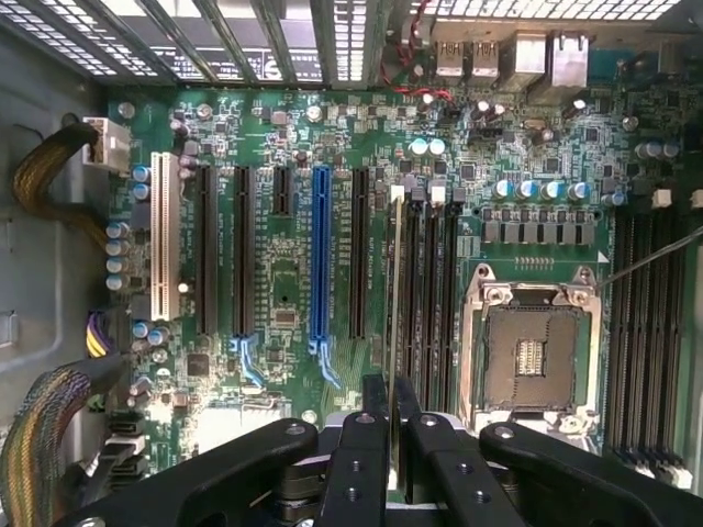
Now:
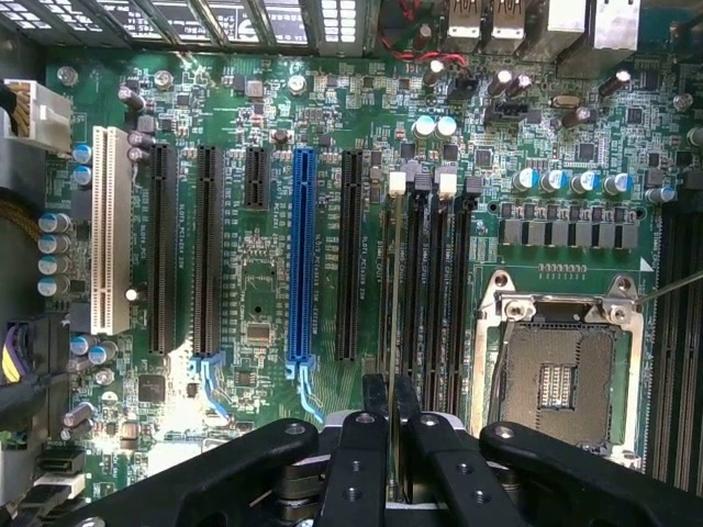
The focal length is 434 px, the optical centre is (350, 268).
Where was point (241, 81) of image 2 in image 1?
[267, 112]
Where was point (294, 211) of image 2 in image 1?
[314, 218]
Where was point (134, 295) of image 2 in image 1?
[185, 288]
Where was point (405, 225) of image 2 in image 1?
[404, 228]
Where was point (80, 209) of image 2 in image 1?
[138, 218]
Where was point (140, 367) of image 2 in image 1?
[188, 347]
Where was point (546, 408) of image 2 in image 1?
[522, 376]
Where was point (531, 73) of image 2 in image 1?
[505, 101]
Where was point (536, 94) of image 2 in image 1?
[510, 118]
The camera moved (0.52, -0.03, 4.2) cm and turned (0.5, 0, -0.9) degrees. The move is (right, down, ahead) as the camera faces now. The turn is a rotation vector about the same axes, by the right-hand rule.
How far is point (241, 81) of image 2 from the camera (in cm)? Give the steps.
Match in image 1: (267, 112)
Lens distortion: small
Without the rotation = (267, 112) rotated by (-0.5, 0, 0.9) degrees = (270, 115)
Shift in y = 115 - 81 = 34 px
Pixels from centre = 115 - 268 = -153 px
Depth = (focal length * move down - pixels from centre * move ahead) / shift = (434 * (-0.03) - (-153) * 4.2) / 34 = (-13.02 - (-642.6)) / 34 = 629.58 / 34 = 18.5 cm
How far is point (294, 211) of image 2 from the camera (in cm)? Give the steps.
Match in image 1: (314, 218)
Lens distortion: small
Without the rotation = (314, 218) rotated by (-0.5, 0, 0.9) degrees = (315, 221)
Shift in x = 315 - 294 = 21 px
Pixels from centre = 315 - 350 = -35 px
Depth = (focal length * move right - pixels from centre * move ahead) / shift = (434 * 0.52 - (-35) * 4.2) / 21 = (225.68 - (-147)) / 21 = 372.68 / 21 = 17.7 cm
